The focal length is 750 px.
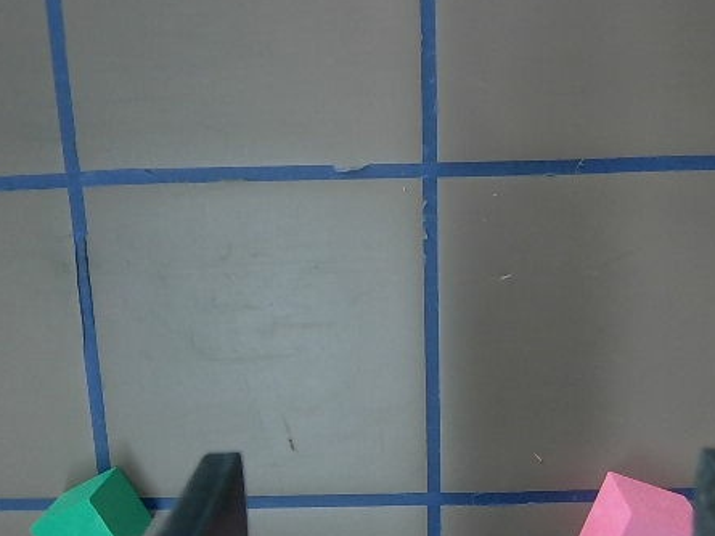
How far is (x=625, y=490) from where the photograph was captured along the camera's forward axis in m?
0.499

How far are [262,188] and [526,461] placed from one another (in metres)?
0.266

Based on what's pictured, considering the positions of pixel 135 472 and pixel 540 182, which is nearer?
pixel 540 182

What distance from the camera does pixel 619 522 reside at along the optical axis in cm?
47.5

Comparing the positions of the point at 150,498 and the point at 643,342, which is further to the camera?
the point at 150,498

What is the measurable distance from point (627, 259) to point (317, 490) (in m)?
0.273

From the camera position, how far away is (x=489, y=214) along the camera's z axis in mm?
498

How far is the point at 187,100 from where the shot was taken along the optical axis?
501mm

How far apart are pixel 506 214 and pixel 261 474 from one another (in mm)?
255

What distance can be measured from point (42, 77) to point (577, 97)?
0.347 m

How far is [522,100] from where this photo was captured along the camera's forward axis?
0.483 metres

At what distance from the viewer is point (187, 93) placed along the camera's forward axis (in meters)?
0.500

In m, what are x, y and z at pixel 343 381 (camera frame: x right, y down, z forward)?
(-0.010, 0.080, 0.528)

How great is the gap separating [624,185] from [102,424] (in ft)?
1.310

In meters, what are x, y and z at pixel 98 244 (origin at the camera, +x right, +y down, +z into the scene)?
(-0.174, -0.016, 0.524)

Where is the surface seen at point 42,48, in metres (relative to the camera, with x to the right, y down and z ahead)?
(-0.202, -0.141, 0.503)

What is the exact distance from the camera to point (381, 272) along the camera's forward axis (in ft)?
1.677

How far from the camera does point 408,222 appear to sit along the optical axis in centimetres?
50.4

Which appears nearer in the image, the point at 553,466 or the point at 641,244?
the point at 641,244

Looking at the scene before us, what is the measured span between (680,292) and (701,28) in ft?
0.567

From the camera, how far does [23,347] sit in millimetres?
542
